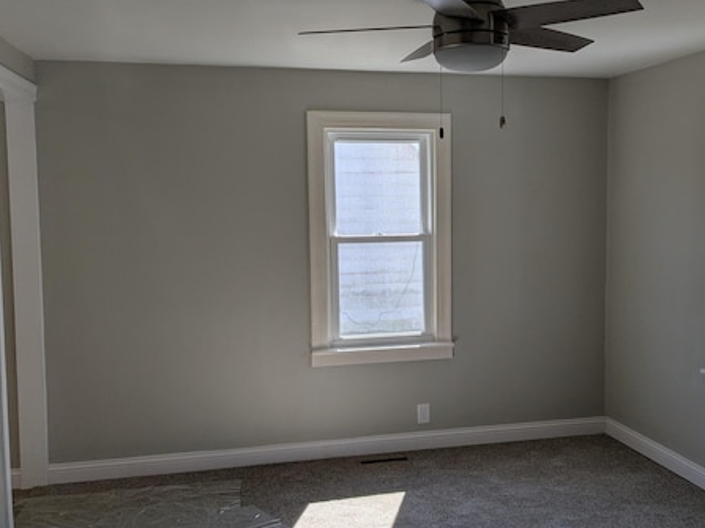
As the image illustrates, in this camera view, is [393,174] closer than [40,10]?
No

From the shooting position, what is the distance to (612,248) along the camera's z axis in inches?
177

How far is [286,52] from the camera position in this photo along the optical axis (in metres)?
3.66

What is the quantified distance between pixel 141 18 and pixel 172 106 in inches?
43.7

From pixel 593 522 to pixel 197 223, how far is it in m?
2.73

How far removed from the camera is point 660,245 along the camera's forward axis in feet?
13.1

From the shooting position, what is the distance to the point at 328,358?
4.30 meters

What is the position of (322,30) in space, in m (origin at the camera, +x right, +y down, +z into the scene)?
(-0.14, -1.08, 3.15)

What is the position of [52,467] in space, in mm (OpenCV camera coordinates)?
(-1714, 1169, 4138)

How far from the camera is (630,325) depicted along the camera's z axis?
172 inches

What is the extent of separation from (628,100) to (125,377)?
355 cm

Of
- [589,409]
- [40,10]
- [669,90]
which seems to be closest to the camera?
[40,10]

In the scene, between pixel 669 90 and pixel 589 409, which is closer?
pixel 669 90

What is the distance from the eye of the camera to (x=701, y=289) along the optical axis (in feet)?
12.0

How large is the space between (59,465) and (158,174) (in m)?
1.78

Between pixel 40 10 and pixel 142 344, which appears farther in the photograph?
pixel 142 344

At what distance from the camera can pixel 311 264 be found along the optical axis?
4240 millimetres

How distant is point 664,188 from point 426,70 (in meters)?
1.61

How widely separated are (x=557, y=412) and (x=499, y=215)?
143 centimetres

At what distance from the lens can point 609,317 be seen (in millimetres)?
4581

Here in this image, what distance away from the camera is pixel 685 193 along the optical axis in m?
3.74

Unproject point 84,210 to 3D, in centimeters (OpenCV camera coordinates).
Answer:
(-152, -31, 405)

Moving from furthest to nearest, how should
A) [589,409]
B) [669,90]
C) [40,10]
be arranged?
1. [589,409]
2. [669,90]
3. [40,10]
